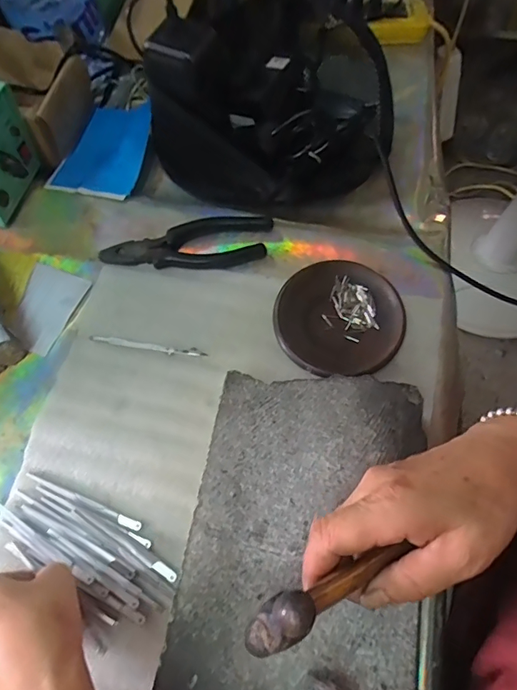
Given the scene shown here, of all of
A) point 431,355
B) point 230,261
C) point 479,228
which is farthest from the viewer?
point 479,228

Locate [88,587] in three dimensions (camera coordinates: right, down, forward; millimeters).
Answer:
(-123, 175, 334)

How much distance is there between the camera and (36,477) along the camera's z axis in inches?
14.81

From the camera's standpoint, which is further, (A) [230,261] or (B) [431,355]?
(A) [230,261]

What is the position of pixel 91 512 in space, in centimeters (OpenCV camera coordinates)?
(-13.0, 13.0, 36.1)

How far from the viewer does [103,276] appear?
0.44 metres

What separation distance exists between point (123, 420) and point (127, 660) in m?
0.17

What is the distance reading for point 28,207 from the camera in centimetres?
49.5

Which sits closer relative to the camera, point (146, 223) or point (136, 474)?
point (136, 474)

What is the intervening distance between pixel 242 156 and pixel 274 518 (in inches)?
13.47

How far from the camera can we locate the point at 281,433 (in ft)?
1.09

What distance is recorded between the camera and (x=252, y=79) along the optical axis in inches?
19.38

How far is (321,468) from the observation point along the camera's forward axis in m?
0.32

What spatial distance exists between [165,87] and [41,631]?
17.62 inches

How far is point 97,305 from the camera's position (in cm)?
43.4

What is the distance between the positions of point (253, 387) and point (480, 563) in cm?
18.0

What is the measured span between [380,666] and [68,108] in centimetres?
57.9

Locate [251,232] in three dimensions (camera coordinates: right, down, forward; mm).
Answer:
(-7, -114, 469)

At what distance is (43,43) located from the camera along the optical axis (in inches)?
19.97

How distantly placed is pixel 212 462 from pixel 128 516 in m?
0.09

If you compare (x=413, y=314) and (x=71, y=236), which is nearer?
(x=413, y=314)

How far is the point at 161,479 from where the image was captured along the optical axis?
37.3 cm

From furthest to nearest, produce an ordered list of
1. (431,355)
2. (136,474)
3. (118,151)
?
(118,151) > (431,355) > (136,474)
